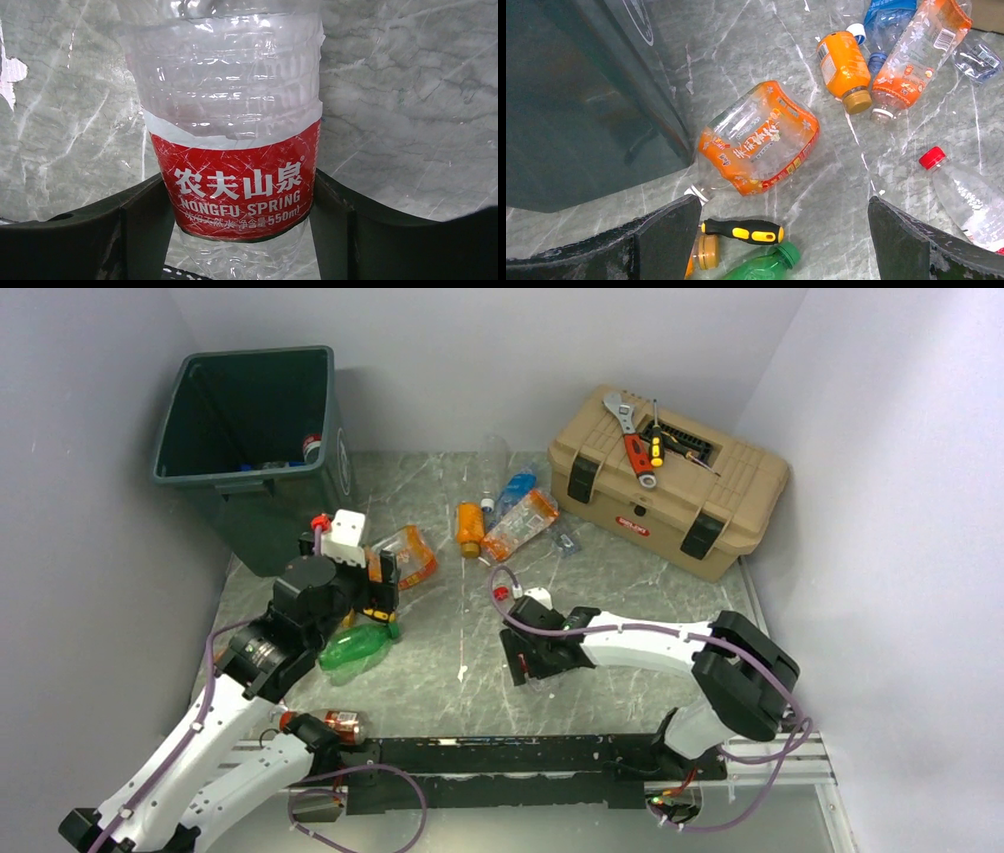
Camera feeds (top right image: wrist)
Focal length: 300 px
**Give the horizontal offset in the image from the fingertips to the yellow-handled screwdriver at pixel (741, 231). Reply in plain English.**
The lateral offset of the yellow-handled screwdriver at pixel (741, 231) from the gripper fingertips is 61mm to the left.

**distance gripper fingertips→the crushed orange bottle at pixel (760, 141)? Reply in plain English.**
The gap from the gripper tips to the crushed orange bottle at pixel (760, 141) is around 243mm.

**How much farther forward along the gripper's pointing direction is the yellow-handled screwdriver at pixel (741, 231) than the fingertips? Reply in plain English.**
For the fingertips to be even with the yellow-handled screwdriver at pixel (741, 231), the arm must advance 86mm.

